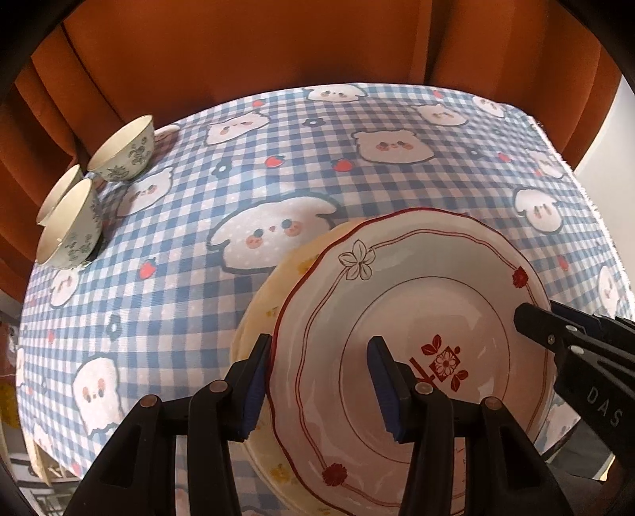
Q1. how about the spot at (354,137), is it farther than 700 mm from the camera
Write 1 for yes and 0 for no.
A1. 0

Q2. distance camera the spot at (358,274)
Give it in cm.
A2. Somewhere near 12.5 cm.

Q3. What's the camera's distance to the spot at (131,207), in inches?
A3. Roughly 9.7 in.

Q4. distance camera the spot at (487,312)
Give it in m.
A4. 0.130 m from the camera.

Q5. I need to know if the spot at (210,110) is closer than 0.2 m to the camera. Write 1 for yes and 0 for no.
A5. 0

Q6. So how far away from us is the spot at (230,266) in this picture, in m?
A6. That's 0.198 m.

